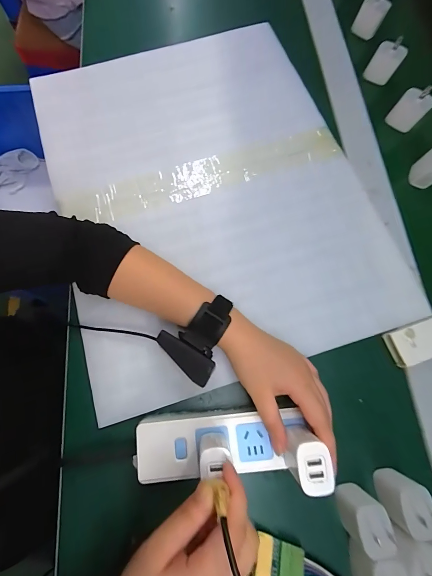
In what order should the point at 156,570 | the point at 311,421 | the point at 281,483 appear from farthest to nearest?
the point at 281,483
the point at 311,421
the point at 156,570

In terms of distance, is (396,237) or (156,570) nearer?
(156,570)

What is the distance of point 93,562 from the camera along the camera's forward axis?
0.994 feet

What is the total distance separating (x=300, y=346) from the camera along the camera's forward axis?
1.250ft

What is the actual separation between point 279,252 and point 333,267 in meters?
0.072

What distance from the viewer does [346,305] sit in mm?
396

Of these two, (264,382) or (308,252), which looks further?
(308,252)

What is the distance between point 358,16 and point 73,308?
657mm

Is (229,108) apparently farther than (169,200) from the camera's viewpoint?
Yes

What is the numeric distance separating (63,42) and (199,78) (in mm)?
623

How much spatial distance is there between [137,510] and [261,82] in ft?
1.939

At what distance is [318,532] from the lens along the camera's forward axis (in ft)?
1.149

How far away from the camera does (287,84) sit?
0.450m

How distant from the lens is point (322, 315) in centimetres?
39.3

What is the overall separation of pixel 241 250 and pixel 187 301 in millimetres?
112

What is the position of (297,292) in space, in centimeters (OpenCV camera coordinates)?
(10.3, 0.3, 39.7)

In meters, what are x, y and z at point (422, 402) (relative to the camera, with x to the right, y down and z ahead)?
(0.258, 0.139, 0.420)

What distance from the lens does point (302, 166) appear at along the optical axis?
16.82 inches

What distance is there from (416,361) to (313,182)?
25.2 cm

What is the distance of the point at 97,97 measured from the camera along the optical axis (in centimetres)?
42.2

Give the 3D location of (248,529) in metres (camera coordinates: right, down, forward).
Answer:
(0.023, 0.179, 0.250)

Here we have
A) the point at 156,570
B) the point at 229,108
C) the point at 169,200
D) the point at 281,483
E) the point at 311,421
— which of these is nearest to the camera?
the point at 156,570

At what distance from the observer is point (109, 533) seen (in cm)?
31.7
